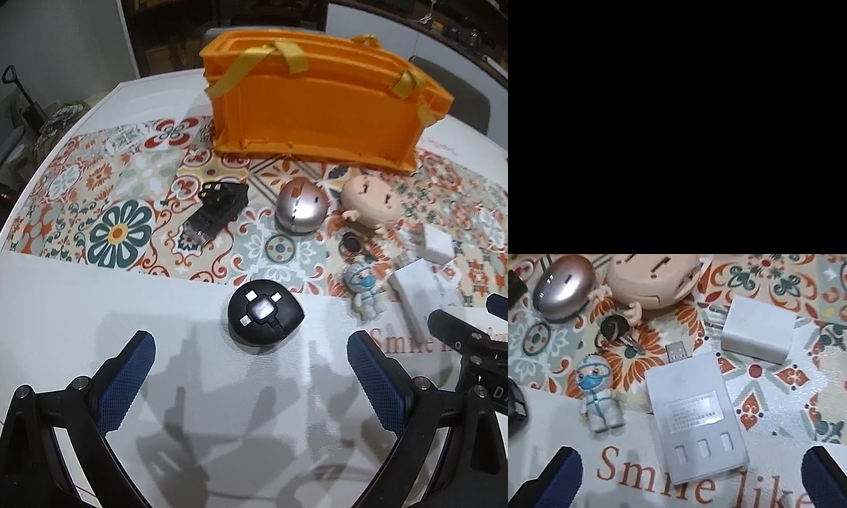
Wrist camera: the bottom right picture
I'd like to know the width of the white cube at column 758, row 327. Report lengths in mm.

Approximately 46 mm

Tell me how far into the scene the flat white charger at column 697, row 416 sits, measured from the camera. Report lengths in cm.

Approximately 17.6 cm

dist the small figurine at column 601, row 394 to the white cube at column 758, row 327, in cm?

Approximately 11.2 cm

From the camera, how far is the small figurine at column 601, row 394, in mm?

Approximately 186 mm

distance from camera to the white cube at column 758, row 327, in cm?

Approximately 18.8 cm

